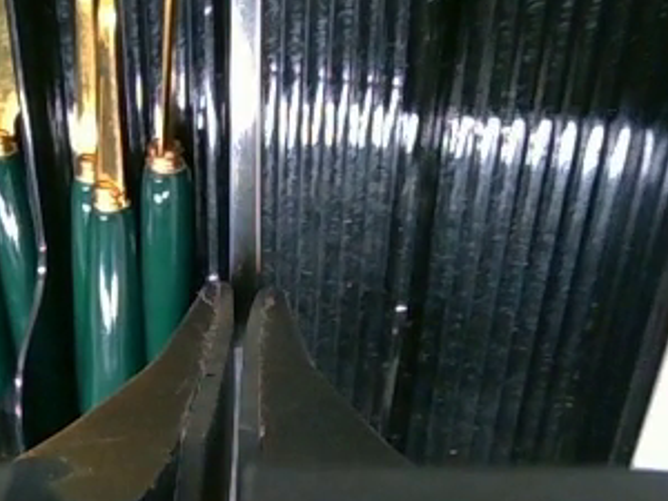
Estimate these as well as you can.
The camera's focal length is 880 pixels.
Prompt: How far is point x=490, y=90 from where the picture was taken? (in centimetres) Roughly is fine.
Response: 17 centimetres

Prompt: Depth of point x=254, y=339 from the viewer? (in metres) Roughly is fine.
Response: 0.11 metres

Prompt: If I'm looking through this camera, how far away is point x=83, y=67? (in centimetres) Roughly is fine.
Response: 18 centimetres

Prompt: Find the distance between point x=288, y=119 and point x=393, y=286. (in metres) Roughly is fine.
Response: 0.05 metres

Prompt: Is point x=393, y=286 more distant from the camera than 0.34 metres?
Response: no

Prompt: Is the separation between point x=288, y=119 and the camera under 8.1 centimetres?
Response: no

